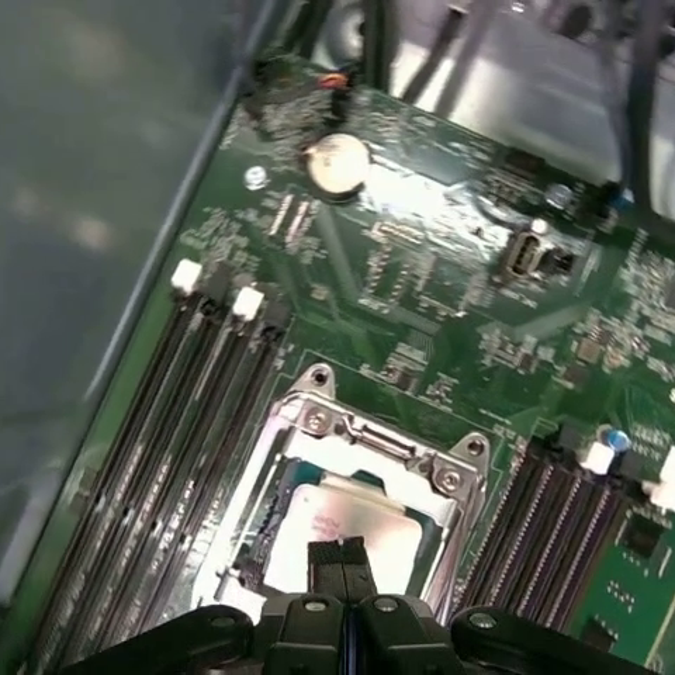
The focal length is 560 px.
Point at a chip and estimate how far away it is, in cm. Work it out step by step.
Position in the image: (641, 535)
Edges: (633, 551), (649, 520)
Size in the image = sqrt((649 - 633)^2 + (551 - 520)^2) = 35 px
Physical size ≈ 1.0 cm
Depth = focal length * physical size / size in the image = 560 * 1.0 / 35 = 16.0 cm
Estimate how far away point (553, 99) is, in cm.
20.0
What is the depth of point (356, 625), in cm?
11.1
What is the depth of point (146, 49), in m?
0.121
